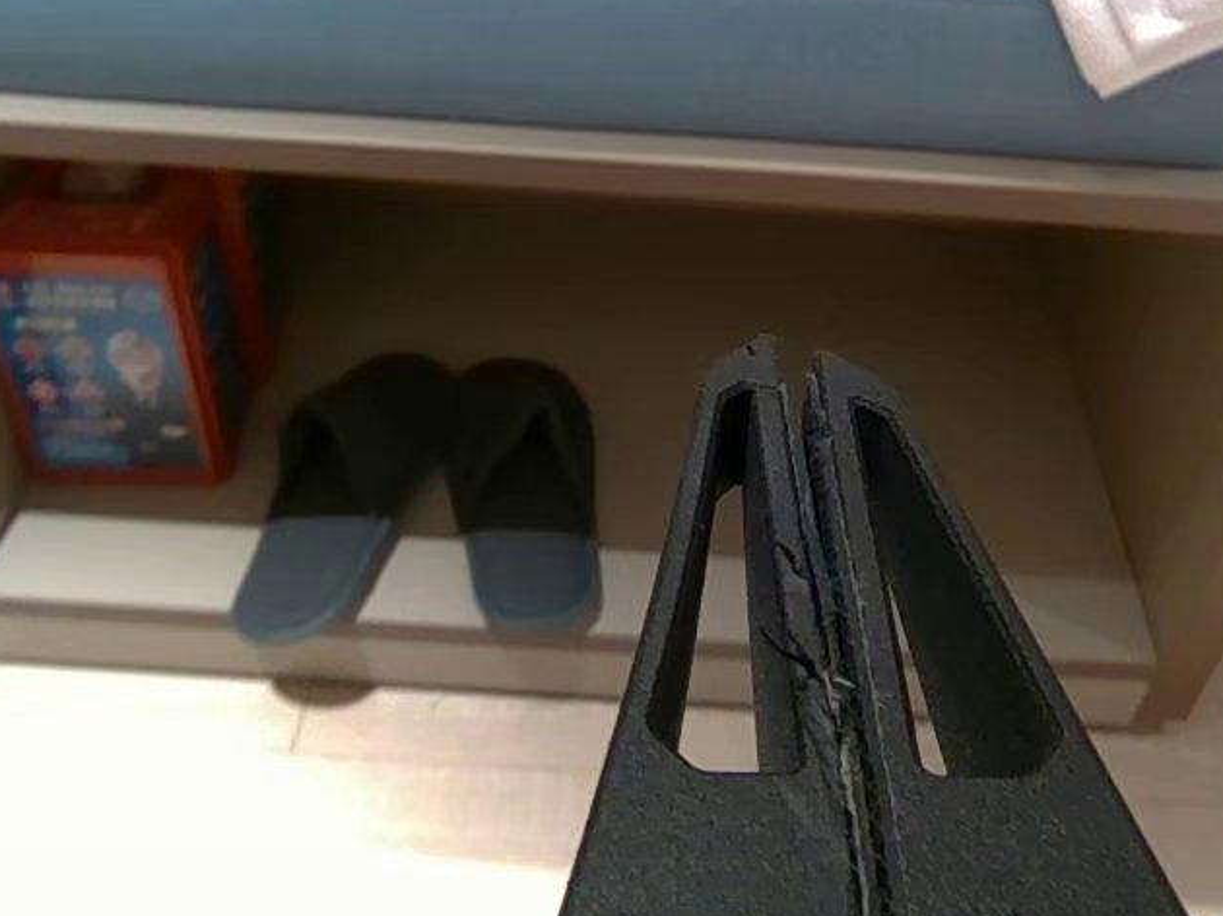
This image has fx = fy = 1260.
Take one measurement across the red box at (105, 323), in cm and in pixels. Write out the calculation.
Real size ~ 19.8 cm
Edges: (81, 200), (137, 481)
Size in the image = sqrt((137 - 81)**2 + (481 - 200)**2) = 287 px
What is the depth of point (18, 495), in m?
0.86
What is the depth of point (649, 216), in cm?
113.5
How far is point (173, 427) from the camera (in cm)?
84.8
